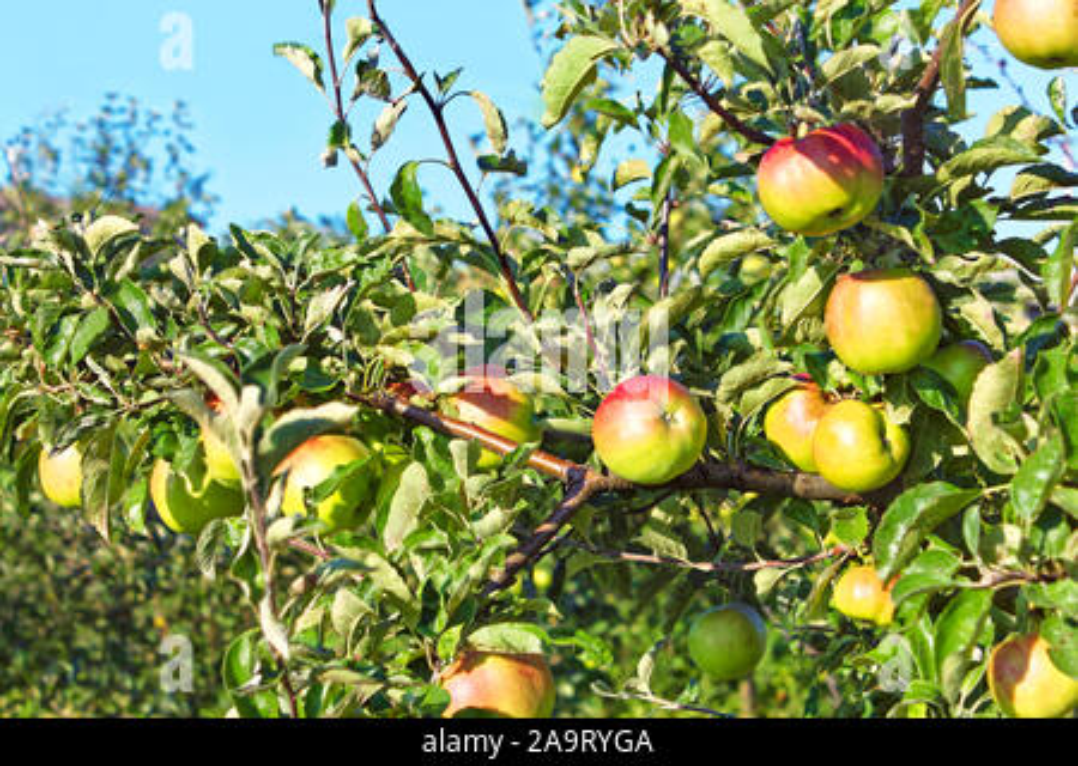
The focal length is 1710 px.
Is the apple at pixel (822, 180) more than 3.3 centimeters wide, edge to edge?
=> yes
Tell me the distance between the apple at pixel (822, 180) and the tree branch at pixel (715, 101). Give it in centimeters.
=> 10.3 centimeters
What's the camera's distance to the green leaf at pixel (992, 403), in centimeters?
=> 101.9 centimeters
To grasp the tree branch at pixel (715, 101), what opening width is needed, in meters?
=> 0.008 meters
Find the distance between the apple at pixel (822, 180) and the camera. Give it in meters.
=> 1.012 meters
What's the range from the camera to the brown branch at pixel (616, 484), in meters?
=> 1.163 meters
